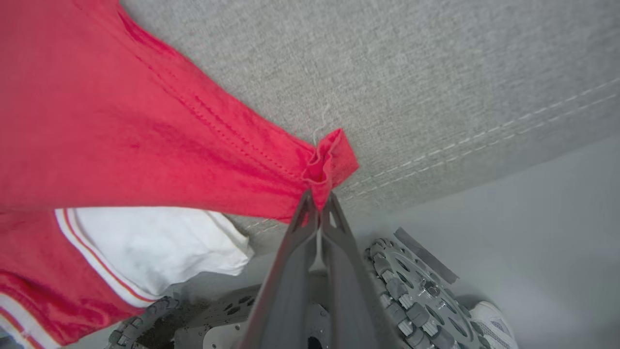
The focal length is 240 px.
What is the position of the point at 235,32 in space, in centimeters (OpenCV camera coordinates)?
(-3.4, -6.7, 11.1)

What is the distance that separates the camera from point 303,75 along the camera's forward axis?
4.44 inches

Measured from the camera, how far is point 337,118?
119 millimetres

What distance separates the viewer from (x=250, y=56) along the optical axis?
0.11 m

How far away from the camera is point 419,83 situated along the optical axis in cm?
10.8

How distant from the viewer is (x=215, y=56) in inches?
4.50

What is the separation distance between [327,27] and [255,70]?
0.04 metres

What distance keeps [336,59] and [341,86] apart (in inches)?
0.47

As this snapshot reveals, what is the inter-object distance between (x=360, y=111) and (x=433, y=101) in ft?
0.11

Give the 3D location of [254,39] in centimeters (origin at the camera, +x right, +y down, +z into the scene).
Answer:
(-2.5, -6.3, 11.0)

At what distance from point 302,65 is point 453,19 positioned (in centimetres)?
6.7

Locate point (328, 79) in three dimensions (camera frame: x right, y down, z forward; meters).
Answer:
(0.009, -0.045, 0.113)

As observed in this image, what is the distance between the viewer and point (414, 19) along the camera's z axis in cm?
9.7

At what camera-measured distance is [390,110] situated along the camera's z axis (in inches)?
4.49

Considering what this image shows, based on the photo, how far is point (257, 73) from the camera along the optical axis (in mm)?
115

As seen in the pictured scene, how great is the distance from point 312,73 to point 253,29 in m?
0.03

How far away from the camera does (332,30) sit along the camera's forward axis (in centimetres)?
10.3

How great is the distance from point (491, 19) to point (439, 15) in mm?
23
